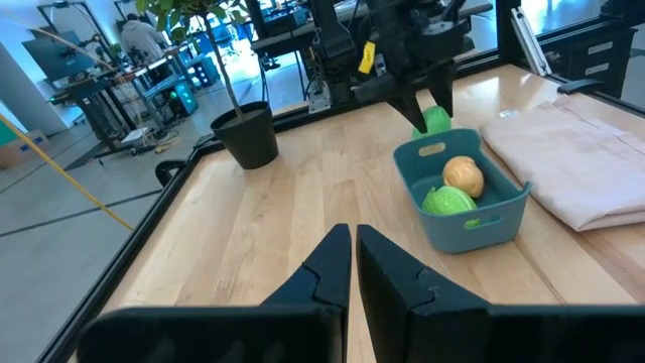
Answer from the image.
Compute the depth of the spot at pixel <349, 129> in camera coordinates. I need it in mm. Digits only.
659

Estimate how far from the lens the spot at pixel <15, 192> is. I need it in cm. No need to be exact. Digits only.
440

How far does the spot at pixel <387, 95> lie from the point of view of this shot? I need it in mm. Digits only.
427

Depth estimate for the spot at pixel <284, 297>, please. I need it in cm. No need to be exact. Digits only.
6

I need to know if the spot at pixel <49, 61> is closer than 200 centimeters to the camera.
nope

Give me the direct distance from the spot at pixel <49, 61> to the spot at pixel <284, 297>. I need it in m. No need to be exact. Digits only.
4.72

